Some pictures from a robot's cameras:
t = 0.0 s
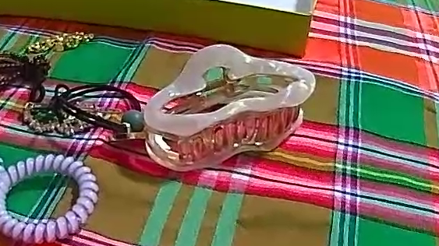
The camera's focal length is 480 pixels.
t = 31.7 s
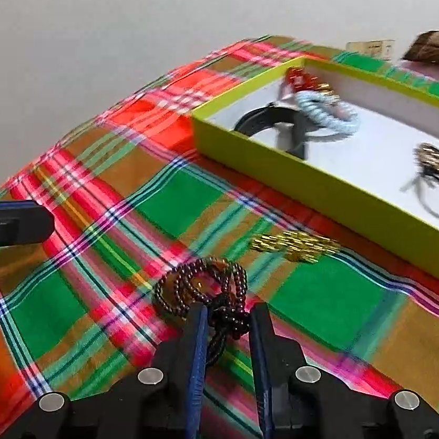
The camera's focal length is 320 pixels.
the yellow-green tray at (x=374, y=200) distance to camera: 143 mm
